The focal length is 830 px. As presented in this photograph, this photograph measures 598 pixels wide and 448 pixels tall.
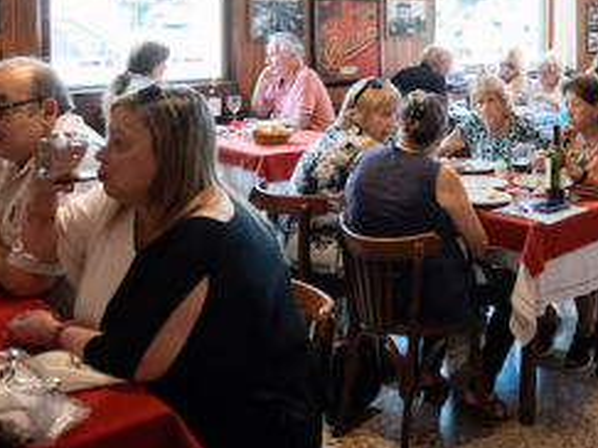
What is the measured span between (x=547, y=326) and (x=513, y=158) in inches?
34.8

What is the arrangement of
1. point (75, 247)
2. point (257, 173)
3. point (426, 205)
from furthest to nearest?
point (257, 173)
point (426, 205)
point (75, 247)

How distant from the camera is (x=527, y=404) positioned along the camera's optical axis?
3.27 m

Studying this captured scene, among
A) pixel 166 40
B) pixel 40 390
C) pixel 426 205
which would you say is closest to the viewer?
pixel 40 390

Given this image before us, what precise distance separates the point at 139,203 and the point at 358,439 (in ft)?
5.38

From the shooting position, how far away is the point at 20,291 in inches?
91.8

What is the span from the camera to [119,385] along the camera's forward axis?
175 centimetres

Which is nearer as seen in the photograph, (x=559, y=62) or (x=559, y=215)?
(x=559, y=215)

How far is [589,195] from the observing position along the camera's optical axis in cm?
348

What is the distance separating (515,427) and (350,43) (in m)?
4.24

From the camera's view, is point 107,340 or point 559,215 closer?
point 107,340

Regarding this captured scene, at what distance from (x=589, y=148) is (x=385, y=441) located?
1.64 metres

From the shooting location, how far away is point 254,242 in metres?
1.94

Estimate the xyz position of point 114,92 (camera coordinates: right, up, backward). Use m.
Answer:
(-1.03, 0.77, -4.98)

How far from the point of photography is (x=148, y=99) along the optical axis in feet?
6.45

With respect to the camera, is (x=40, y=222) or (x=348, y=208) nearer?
(x=40, y=222)

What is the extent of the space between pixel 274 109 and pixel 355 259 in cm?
324

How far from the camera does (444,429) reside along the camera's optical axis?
10.8ft

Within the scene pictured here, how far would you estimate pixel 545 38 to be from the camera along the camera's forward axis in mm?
9200

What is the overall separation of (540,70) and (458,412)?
4.09 metres

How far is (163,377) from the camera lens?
6.10 ft

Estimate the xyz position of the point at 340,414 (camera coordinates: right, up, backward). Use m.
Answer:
(0.18, -0.72, -3.31)

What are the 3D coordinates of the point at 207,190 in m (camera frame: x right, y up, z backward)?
(-0.20, 0.08, -1.98)
